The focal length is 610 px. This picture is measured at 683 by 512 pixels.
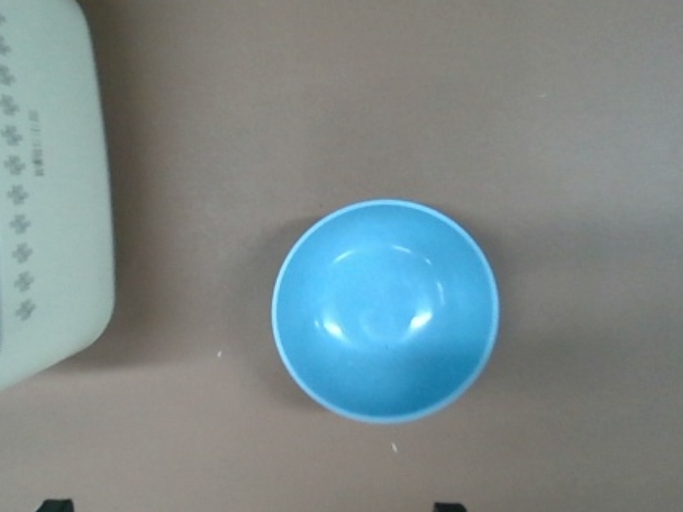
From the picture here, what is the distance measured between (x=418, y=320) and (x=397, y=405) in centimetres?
5.9

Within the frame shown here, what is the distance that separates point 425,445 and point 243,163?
0.770ft

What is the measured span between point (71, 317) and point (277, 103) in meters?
0.194

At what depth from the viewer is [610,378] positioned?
42.6 centimetres

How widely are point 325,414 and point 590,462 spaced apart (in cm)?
18.9

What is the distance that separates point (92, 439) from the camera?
415 millimetres

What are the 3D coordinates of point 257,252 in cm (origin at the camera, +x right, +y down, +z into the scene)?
(-5.9, -0.2, 41.6)

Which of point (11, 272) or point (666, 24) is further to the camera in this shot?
point (666, 24)

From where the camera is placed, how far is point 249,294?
41.7 cm

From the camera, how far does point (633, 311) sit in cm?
42.5

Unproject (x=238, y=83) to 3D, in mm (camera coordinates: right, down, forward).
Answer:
(-69, -114, 410)

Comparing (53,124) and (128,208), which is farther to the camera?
(128,208)

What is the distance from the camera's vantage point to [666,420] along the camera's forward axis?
42.8cm

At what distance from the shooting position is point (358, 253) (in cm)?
40.4

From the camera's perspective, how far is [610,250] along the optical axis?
0.423 m

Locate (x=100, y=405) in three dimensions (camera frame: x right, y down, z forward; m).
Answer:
(-0.173, 0.107, 0.414)

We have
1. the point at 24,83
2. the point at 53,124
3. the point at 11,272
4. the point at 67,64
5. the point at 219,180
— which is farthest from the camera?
the point at 219,180

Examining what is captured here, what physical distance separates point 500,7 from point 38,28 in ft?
0.923

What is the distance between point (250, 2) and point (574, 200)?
0.251m

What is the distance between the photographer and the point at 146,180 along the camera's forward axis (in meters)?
0.409

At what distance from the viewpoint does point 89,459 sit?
0.415m

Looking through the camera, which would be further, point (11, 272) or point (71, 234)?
point (71, 234)

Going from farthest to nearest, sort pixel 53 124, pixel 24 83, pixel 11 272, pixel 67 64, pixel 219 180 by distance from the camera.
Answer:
1. pixel 219 180
2. pixel 67 64
3. pixel 53 124
4. pixel 24 83
5. pixel 11 272
